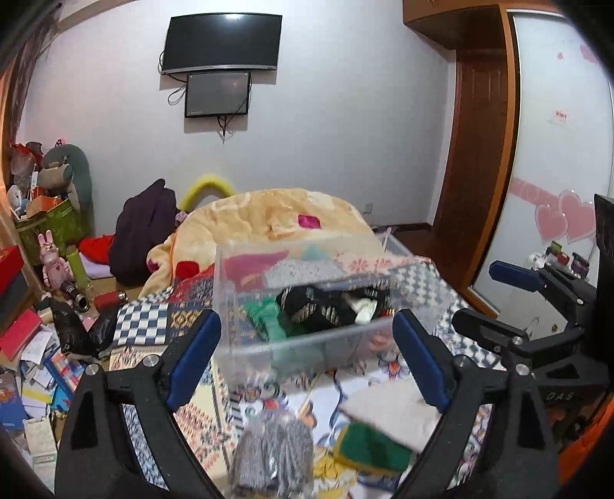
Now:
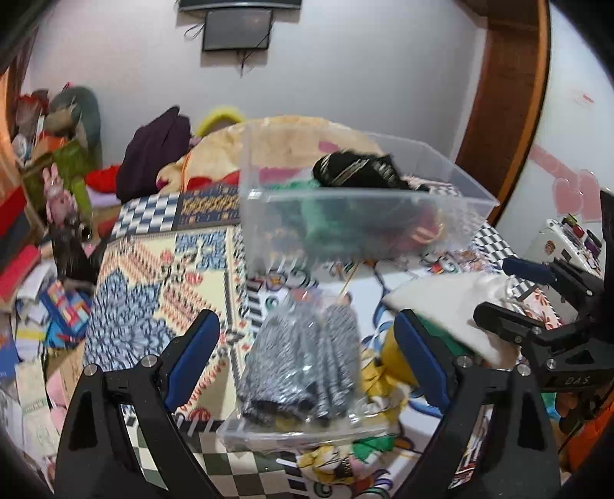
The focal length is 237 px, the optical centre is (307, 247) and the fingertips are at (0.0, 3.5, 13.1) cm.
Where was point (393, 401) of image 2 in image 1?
[341, 482]
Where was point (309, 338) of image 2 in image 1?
[273, 446]
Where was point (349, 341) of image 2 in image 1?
[302, 447]
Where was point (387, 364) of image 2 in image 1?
[336, 457]
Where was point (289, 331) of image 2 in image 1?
[259, 441]
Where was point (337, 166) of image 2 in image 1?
[292, 307]
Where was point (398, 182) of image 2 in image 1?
[343, 320]
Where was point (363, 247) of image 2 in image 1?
[325, 358]
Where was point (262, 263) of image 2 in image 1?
[241, 378]
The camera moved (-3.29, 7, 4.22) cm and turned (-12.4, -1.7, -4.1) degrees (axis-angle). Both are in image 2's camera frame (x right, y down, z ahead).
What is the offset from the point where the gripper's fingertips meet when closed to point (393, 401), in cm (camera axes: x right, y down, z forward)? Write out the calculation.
In image 1: (341, 482)
Lens distortion: too large to triangulate
Estimated depth ≈ 11.1 cm
Right of the camera ≈ 5.1 cm
Down from the camera ≈ 9.1 cm
From the fingertips = (right, down, depth) - fingertips = (5.1, 9.1, 11.1) - (0.0, 3.5, 13.1) = (5.1, 5.6, -2.0) cm
Between the fingers? no
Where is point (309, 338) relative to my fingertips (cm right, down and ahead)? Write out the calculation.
In image 1: (273, 446)
Lens distortion: too large to triangulate
Estimated depth ≈ 12.2 cm
Right of the camera ≈ 0.1 cm
Down from the camera ≈ 4.9 cm
From the fingertips = (right, down, depth) - fingertips = (0.1, 4.9, 12.2) - (0.0, 3.5, 13.1) = (0.1, 1.4, -0.9) cm
Between the fingers? maybe
